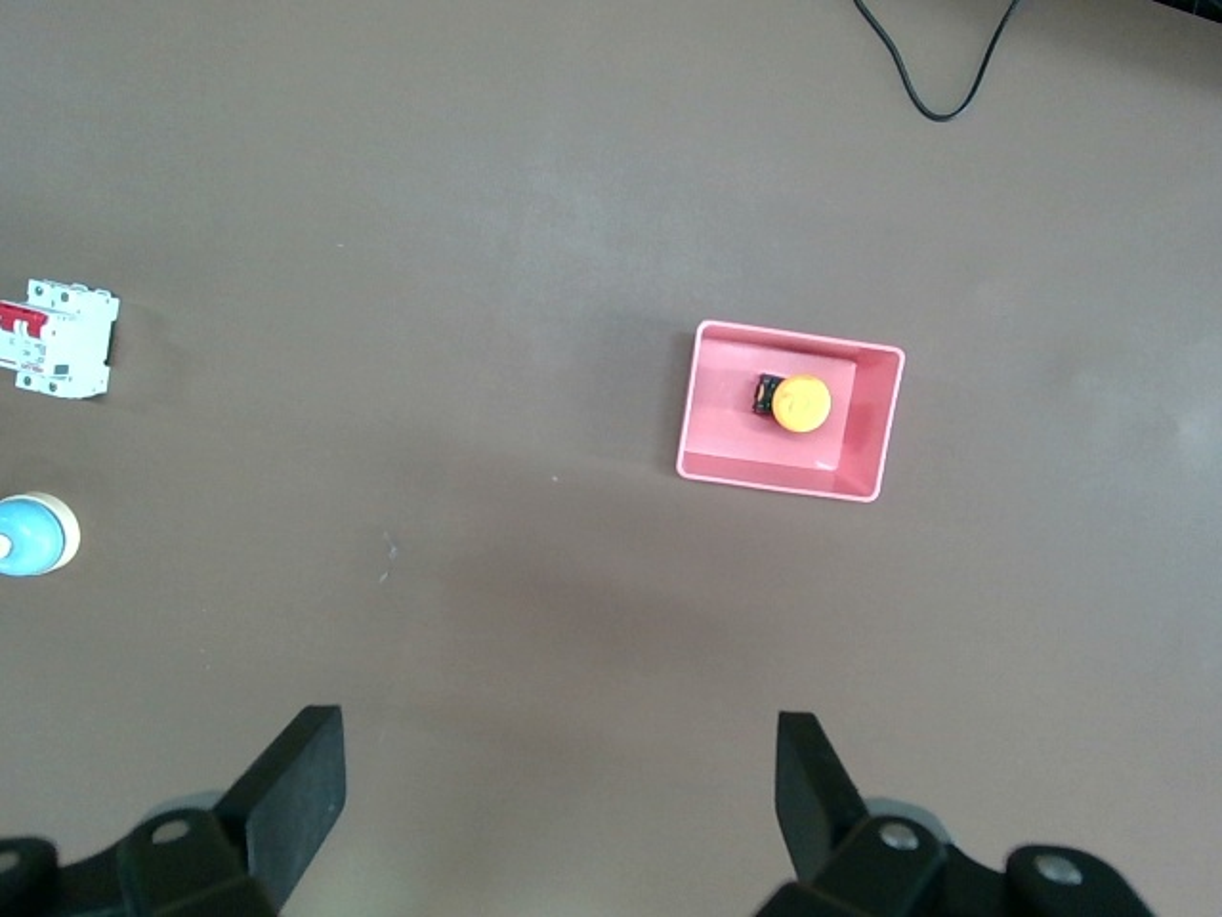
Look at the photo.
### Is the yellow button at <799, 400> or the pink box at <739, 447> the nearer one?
The yellow button

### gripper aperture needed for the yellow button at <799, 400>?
39 mm

